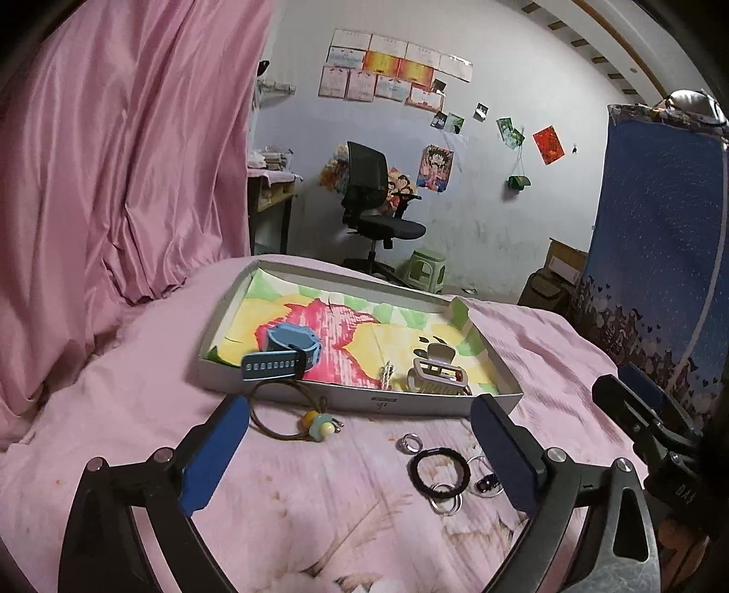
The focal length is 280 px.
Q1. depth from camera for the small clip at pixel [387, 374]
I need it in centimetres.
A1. 30 centimetres

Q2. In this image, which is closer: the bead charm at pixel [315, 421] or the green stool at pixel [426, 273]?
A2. the bead charm

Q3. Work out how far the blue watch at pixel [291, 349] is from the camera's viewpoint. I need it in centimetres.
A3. 21 centimetres

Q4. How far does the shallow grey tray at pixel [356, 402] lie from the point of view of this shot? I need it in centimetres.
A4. 23 centimetres

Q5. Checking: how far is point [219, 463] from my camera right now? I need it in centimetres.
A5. 8 centimetres

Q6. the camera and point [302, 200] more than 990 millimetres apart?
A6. yes

